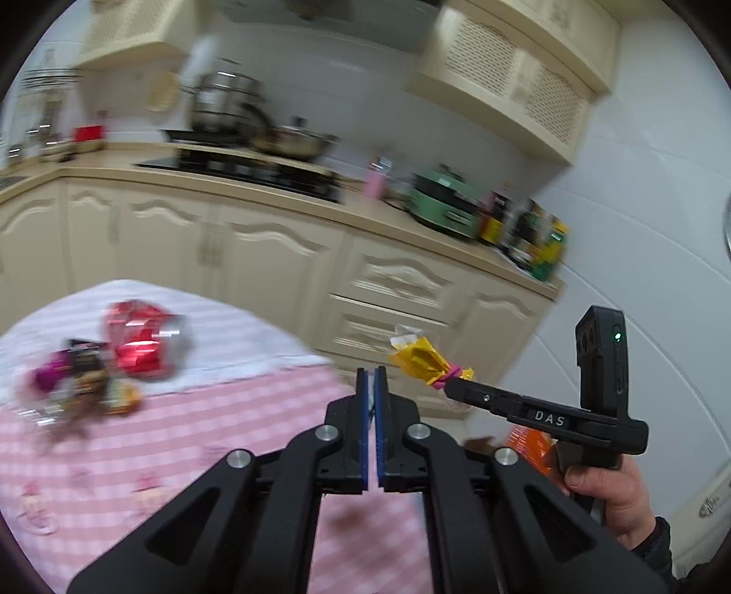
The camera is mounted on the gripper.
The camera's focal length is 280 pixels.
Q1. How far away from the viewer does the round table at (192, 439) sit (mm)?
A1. 196 millimeters

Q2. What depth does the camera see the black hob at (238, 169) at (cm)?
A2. 73.3 centimeters

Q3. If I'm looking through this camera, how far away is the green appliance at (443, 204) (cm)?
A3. 86.3 centimeters

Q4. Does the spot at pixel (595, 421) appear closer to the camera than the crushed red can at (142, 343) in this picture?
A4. yes

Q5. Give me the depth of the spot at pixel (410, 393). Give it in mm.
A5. 1138 millimeters

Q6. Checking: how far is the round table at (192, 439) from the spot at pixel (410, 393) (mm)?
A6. 1030 millimeters

